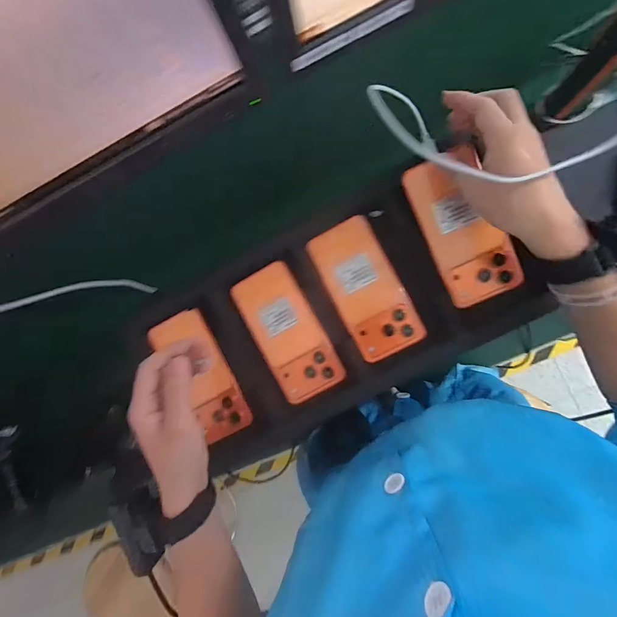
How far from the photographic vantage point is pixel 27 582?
1.584 metres

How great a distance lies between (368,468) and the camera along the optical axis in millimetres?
356

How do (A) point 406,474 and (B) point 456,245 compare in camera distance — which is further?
(B) point 456,245

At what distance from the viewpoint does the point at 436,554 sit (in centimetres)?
23.6

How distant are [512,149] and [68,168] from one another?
0.339 metres

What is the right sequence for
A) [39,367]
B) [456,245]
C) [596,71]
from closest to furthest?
[456,245] → [596,71] → [39,367]

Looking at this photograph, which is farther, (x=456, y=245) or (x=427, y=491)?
(x=456, y=245)

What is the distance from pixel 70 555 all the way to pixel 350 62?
2.121m

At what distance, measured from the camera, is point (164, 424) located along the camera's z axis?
12.05 inches

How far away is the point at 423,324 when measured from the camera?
1.320ft

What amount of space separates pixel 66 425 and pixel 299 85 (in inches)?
31.66

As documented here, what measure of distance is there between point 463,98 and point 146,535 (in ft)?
1.594

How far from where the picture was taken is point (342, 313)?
1.362ft

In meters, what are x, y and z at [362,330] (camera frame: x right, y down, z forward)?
(0.064, 0.025, 0.412)

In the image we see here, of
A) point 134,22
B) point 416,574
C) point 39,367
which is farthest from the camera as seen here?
point 39,367

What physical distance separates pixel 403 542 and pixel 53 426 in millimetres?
779

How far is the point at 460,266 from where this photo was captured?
15.34 inches

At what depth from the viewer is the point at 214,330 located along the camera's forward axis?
1.385ft

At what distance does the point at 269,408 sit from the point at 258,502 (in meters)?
0.108

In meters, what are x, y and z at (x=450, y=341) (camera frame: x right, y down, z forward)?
(0.161, 0.037, 0.396)

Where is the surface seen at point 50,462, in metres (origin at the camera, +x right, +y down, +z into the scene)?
(-0.548, 0.327, 0.741)

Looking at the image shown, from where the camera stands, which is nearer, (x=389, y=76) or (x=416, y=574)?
(x=416, y=574)

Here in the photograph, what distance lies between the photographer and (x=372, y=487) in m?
0.324
